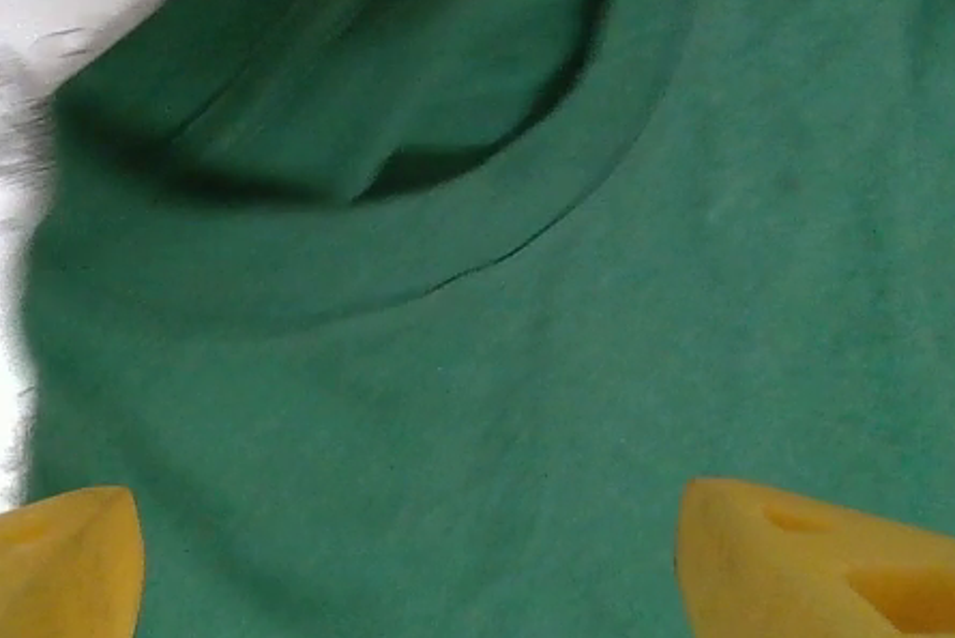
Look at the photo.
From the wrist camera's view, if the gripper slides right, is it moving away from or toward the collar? toward
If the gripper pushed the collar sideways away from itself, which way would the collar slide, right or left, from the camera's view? right
